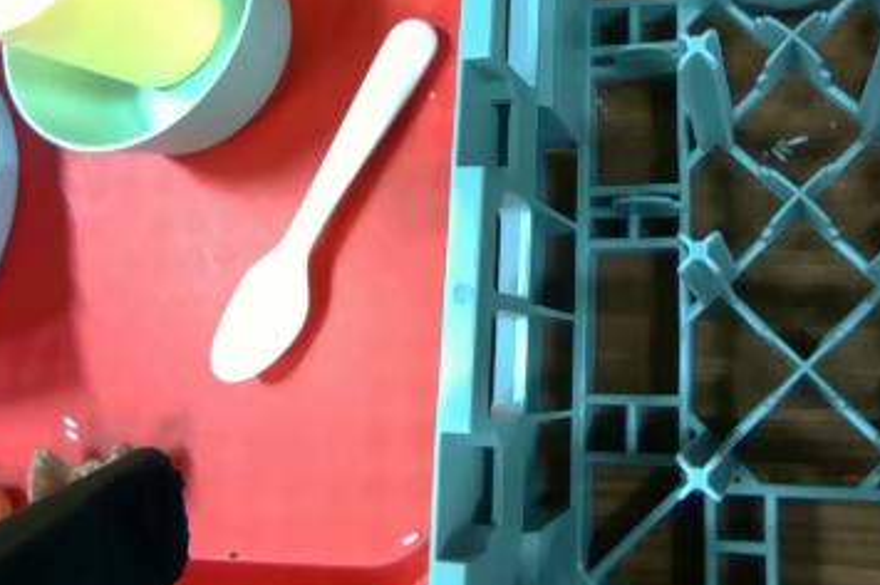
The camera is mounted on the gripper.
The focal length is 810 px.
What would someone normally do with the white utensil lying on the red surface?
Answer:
Eat or stir food
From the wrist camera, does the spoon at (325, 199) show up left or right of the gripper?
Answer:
Left
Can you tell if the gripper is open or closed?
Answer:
No, only one dark part shows at the lower left edge, so I can't tell if it is open or closed.
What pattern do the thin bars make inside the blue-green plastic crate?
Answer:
A crisscross lattice
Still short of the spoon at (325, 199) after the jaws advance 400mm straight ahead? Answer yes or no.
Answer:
No
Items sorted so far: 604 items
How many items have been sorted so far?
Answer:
604 items
